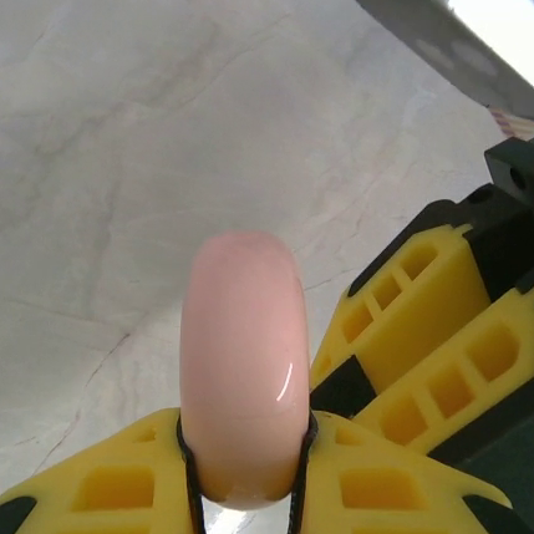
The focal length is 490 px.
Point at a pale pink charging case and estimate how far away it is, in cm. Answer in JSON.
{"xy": [242, 347], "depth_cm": 6.8}
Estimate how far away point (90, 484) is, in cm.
6.6
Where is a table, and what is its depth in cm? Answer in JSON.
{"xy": [29, 147], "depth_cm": 19.9}
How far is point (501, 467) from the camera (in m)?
0.083
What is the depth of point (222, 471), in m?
0.070
